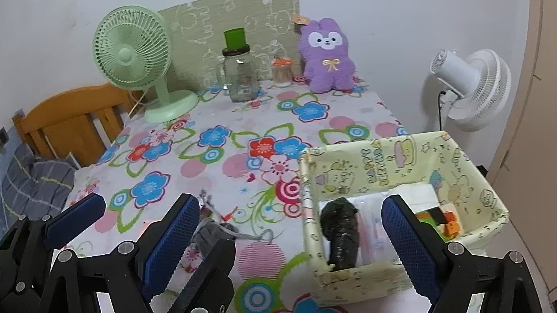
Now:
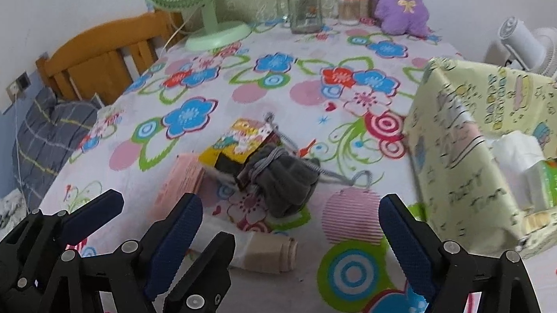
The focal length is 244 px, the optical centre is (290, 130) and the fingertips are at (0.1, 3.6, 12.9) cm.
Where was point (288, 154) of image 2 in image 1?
[213, 222]
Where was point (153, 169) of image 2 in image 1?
[128, 232]
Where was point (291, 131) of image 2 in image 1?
[220, 200]
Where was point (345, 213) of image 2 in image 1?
[253, 260]
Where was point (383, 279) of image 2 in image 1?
[277, 302]
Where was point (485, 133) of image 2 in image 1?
[370, 191]
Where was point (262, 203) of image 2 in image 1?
[200, 254]
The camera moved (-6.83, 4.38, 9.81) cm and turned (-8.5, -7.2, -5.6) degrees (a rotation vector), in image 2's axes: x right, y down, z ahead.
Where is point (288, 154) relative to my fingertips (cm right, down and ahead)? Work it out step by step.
In image 1: (213, 222)
Lens distortion: too large to triangulate
Depth ≈ 20.0 cm
Right of the camera = (x - centre x) · depth / focal length = (288 - 290) · 20.0 / 244 = -0.2 cm
Down from the camera = (y - centre y) · depth / focal length = (154 - 130) · 20.0 / 244 = 2.0 cm
From the fingertips = (right, down, depth) - fingertips = (-0.2, 2.0, 20.0) - (0.1, 3.6, 12.9) = (-0.3, -1.6, 7.1) cm
Would closing now pinch that exact spot? no
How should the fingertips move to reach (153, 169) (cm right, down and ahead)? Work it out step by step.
In image 1: (128, 232)
Lens distortion: too large to triangulate
Depth ≈ 24.6 cm
Right of the camera ≈ -15.8 cm
Down from the camera ≈ 4.5 cm
From the fingertips = (right, down, depth) - fingertips = (-15.8, 4.5, 24.6) - (0.1, 3.6, 12.9) = (-15.9, 0.9, 11.7) cm
Would closing now pinch that exact spot? no
